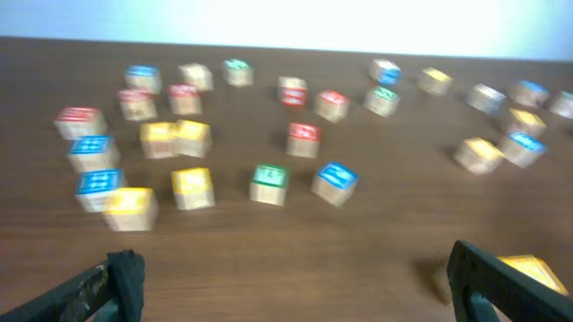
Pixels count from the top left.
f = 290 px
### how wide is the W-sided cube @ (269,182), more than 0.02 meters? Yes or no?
Yes

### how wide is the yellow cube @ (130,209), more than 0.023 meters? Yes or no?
Yes

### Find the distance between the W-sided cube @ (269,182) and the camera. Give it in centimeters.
Approx. 30.6 centimeters

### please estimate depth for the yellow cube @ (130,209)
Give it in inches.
Approx. 10.5 inches

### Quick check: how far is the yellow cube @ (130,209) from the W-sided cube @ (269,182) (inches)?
Approx. 5.3 inches

